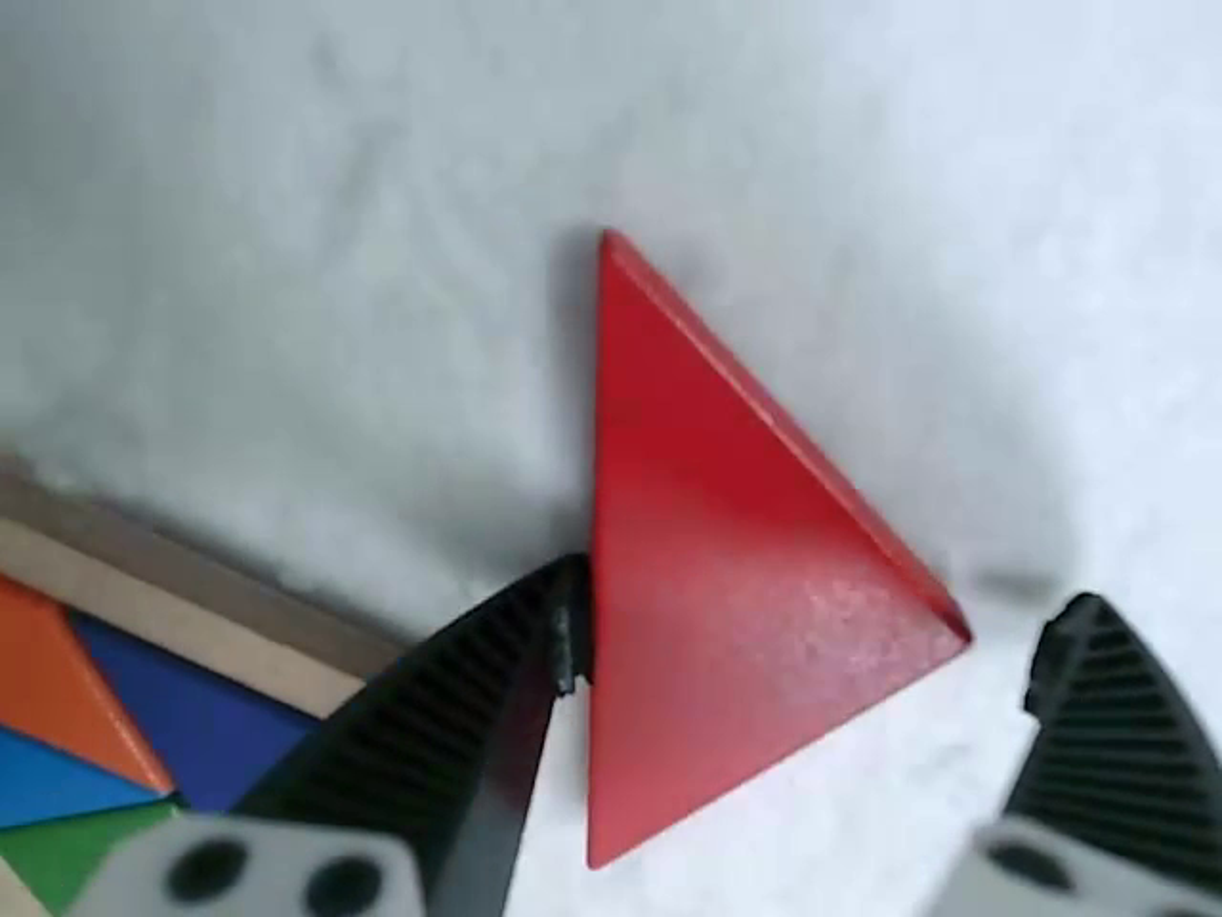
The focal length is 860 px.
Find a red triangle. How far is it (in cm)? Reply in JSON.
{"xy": [726, 554], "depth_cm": 11.2}
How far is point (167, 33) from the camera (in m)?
0.095
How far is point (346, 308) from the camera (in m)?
0.109
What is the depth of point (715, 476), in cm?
10.8
